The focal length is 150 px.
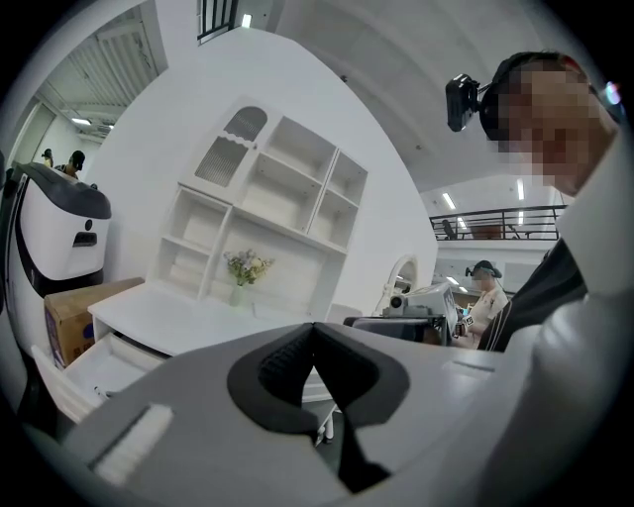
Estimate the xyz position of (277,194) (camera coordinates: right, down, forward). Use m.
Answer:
(-0.244, -0.383, 0.964)

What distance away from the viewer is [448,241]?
12.562ft

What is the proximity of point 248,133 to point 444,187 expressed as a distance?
573.5 centimetres

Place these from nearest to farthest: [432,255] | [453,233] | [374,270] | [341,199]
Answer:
[341,199] < [374,270] < [432,255] < [453,233]

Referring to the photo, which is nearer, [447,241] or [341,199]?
[341,199]

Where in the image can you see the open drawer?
(94, 367)

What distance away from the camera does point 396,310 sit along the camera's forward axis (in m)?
0.20

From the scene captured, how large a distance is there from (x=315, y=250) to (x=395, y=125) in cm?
467.0

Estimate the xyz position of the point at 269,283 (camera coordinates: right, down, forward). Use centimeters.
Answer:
(-29.2, 21.9, 95.9)

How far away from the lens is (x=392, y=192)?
1.48m

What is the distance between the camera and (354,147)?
49.24 inches

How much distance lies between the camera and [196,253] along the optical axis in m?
0.77

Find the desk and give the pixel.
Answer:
(169, 318)

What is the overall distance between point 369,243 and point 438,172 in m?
4.80

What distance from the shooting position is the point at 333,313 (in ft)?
3.76

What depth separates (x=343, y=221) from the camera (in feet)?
3.43

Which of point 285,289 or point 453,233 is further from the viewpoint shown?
point 453,233

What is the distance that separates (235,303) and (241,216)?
50.8cm

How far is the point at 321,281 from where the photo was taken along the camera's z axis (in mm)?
1058
